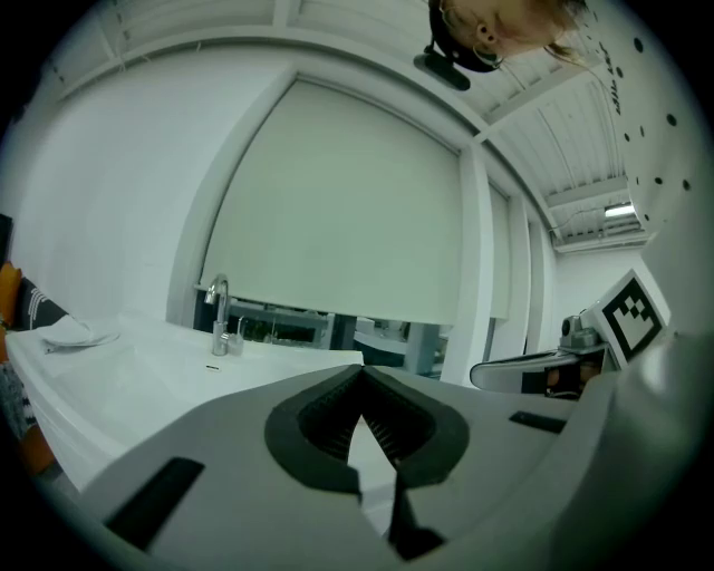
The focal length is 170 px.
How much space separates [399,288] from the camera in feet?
3.100

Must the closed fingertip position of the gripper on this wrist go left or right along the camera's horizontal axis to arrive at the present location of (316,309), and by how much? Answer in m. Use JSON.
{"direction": "left", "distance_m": 0.207}

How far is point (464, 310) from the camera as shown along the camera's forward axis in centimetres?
107.3

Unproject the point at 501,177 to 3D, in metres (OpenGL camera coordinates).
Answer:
(1.620, 1.202, -1.376)

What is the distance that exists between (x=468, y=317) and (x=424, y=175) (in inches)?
41.70

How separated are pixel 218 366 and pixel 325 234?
0.688 metres

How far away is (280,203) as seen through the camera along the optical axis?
2.374 feet

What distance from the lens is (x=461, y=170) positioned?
1.230m

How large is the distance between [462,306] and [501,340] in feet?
3.576

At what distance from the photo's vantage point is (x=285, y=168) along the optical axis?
72.8 cm

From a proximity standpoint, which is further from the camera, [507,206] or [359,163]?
[507,206]

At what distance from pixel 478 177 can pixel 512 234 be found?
97.1 cm

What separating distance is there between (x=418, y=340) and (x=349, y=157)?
150.3 centimetres

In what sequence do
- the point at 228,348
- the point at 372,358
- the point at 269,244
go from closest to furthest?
the point at 228,348 < the point at 269,244 < the point at 372,358

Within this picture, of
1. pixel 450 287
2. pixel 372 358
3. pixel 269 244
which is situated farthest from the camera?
pixel 372 358

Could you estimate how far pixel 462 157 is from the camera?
4.006 feet

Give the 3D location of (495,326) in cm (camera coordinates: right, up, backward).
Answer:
(160.7, -50.0, -162.1)

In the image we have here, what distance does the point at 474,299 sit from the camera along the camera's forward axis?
102.1cm

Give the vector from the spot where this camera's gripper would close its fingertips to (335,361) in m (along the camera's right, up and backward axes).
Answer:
(-0.093, -0.234, -0.470)

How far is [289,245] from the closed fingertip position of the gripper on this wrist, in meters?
0.745

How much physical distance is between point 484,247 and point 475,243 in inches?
2.95

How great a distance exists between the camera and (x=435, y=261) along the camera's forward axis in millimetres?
1053

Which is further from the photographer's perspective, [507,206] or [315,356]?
[507,206]

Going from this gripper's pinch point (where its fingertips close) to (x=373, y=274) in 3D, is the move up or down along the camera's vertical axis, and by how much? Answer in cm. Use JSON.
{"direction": "up", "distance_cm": 9.9}

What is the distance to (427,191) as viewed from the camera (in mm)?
1058

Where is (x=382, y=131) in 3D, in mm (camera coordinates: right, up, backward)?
(167, 1084, -946)

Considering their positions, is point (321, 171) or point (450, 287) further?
point (450, 287)
